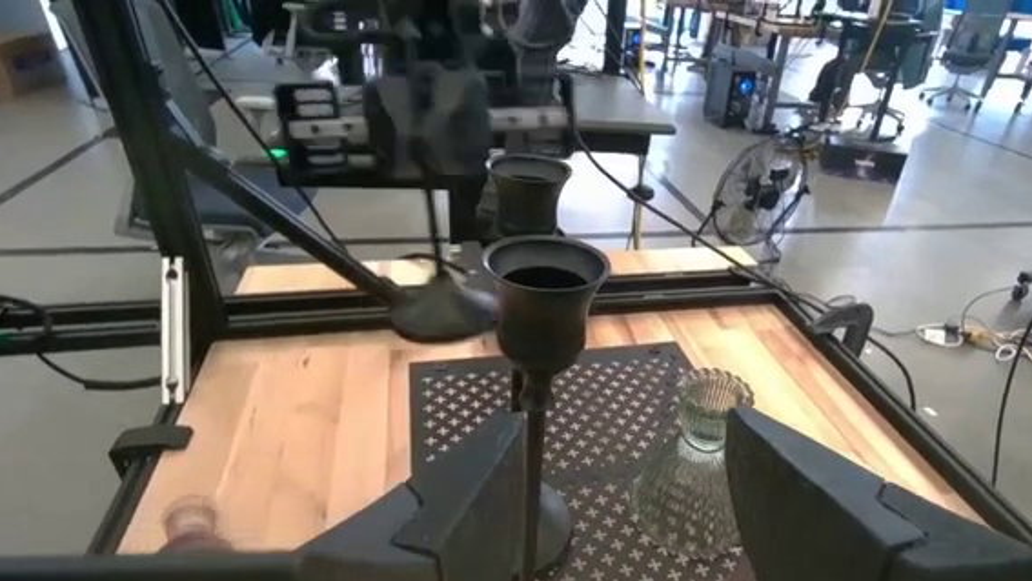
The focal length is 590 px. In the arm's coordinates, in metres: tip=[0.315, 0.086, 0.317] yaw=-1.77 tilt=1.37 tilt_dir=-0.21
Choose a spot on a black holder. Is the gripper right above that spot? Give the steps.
Black holder: pixel (550, 272)
Going straight down, the gripper lands: below the picture
Error right in the picture ~ -0.018 m
Error up in the picture ~ 0.064 m
Picture right, in the arm's axes = (cos(yaw), sin(yaw)) = (cos(-1.77), sin(-1.77)) = (-0.198, -0.980)
Picture up, in the arm's axes = (-sin(yaw), cos(yaw)) = (0.980, -0.198)
Move = error right * picture right + error up * picture up = -0.018 * (-0.198, -0.980) + 0.064 * (0.980, -0.198) = (0.066, 0.005) m
New position = tip + move = (0.315, 0.086) + (0.066, 0.005) = (0.381, 0.091) m
Distance to move = sqrt(0.066**2 + 0.005**2) = 0.066 m
Lined up (within 0.02 m)? 0.066 >= 0.02, so no
